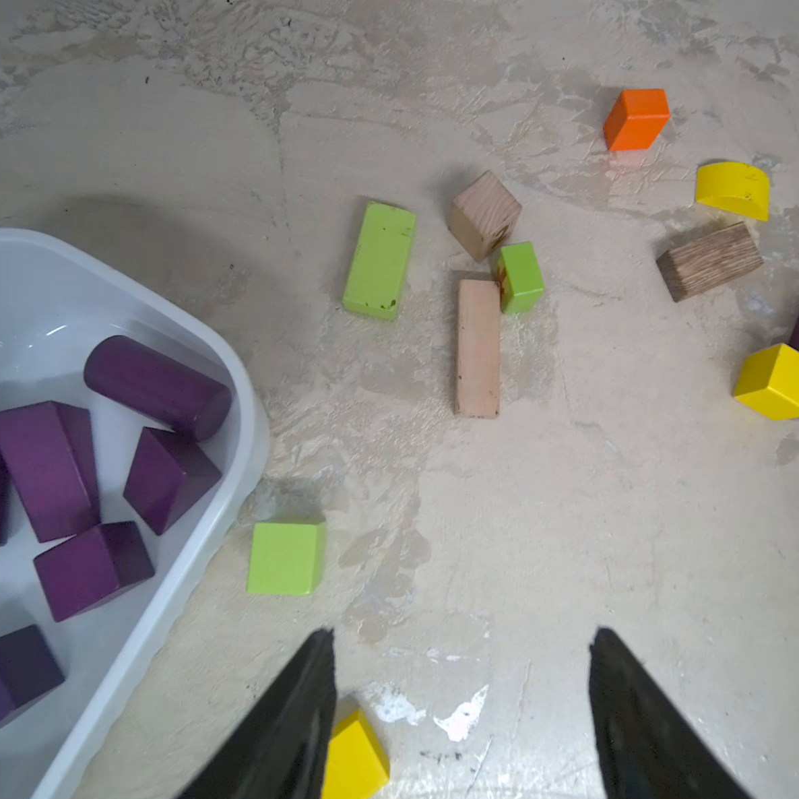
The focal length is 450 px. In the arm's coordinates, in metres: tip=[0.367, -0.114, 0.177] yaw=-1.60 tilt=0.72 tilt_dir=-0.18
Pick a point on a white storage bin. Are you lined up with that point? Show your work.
White storage bin: at (242, 426)
Where the gripper would land if lowered straight down: (430, 564)
Error right in the picture: about -0.082 m
Error up in the picture: about 0.059 m
Picture right, in the arm's axes = (cos(yaw), sin(yaw)) = (cos(-1.60), sin(-1.60)) = (-0.029, -1.000)
Picture up, in the arm's axes = (-sin(yaw), cos(yaw)) = (1.000, -0.029)
Move = error right * picture right + error up * picture up = -0.082 * (-0.029, -1.000) + 0.059 * (1.000, -0.029) = (0.061, 0.080) m
Goal = tip + move = (0.367, -0.114) + (0.061, 0.080) = (0.428, -0.034) m
Distance to move = sqrt(0.061^2 + 0.080^2) = 0.101 m
Lined up (within 0.02 m)? 0.101 >= 0.02, so no
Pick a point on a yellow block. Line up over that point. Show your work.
Yellow block: at (354, 760)
Where the gripper would land if lowered straight down: (430, 564)
Error right in the picture: about -0.035 m
Error up in the picture: about -0.078 m
Picture right, in the arm's axes = (cos(yaw), sin(yaw)) = (cos(-1.60), sin(-1.60)) = (-0.029, -1.000)
Picture up, in the arm's axes = (-sin(yaw), cos(yaw)) = (1.000, -0.029)
Move = error right * picture right + error up * picture up = -0.035 * (-0.029, -1.000) + (-0.078) * (1.000, -0.029) = (-0.077, 0.037) m
Goal = tip + move = (0.367, -0.114) + (-0.077, 0.037) = (0.290, -0.077) m
Distance to move = sqrt((-0.077)^2 + 0.037^2) = 0.085 m
Lined up to begin with (within 0.02 m)? 0.085 >= 0.02, so no
